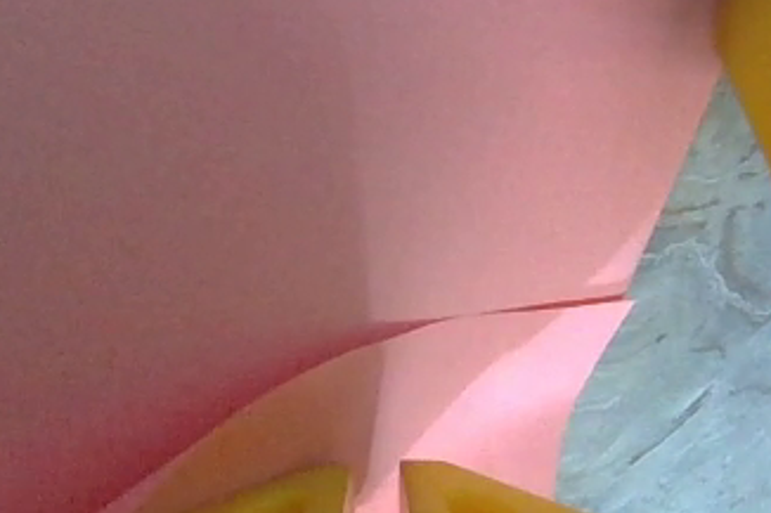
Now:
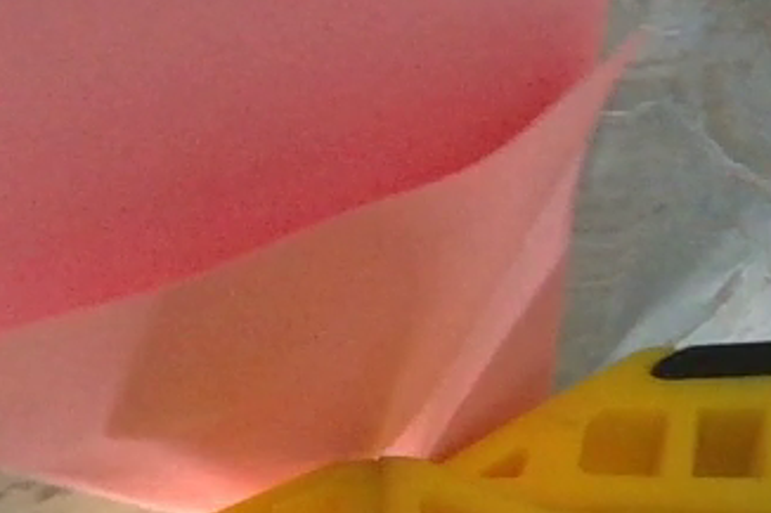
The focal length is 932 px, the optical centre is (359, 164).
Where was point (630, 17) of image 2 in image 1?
[680, 169]
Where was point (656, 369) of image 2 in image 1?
moved
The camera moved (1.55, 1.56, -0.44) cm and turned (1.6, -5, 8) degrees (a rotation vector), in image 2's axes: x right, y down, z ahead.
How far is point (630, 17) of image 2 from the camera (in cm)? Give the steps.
Match in image 1: (680, 169)
Lens distortion: small
Without the rotation = (680, 169) rotated by (-1.6, 5, -8) degrees = (773, 143)
Shift in x = 773 - 630 = 143 px
Pixels from centre = 773 - 359 = 414 px
Depth = (focal length × move right - pixels from centre × move ahead) / shift = (932 × 1.55 - 414 × (-0.44)) / 143 = (1444.6 - (-182.16)) / 143 = 1626.76 / 143 = 11.4 cm
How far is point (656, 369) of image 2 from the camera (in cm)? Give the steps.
Match in image 1: it moved, so can't triangulate
Depth ≈ 11.7 cm
